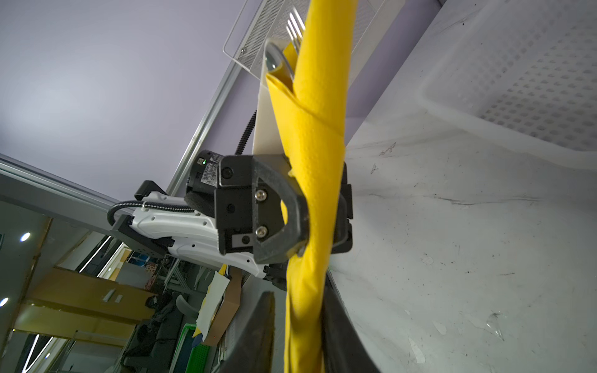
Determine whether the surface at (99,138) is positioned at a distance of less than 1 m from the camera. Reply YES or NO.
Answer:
YES
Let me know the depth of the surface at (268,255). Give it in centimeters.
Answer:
Maybe 11.5 cm.
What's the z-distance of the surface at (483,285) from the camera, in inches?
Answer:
Estimated at 10.3 in.
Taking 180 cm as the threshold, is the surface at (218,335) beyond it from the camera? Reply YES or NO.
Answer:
NO
